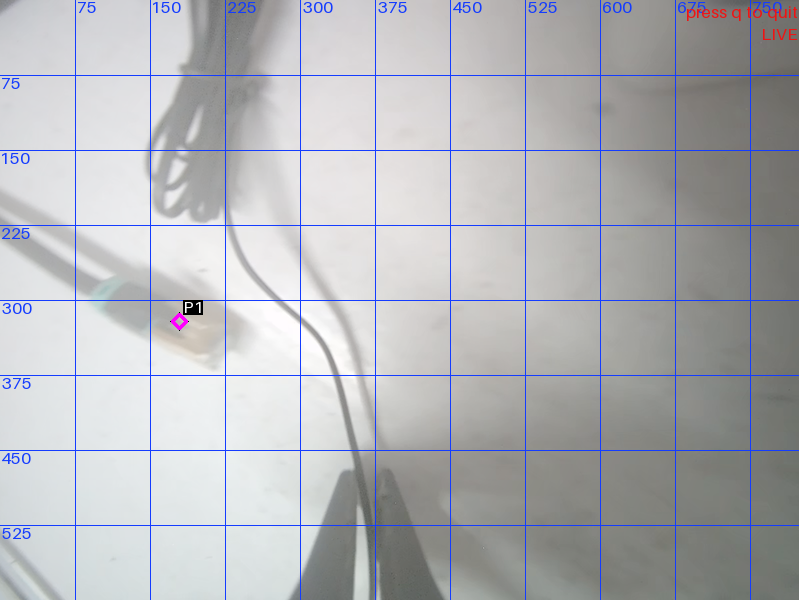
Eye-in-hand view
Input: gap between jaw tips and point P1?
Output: about 69 millimeters
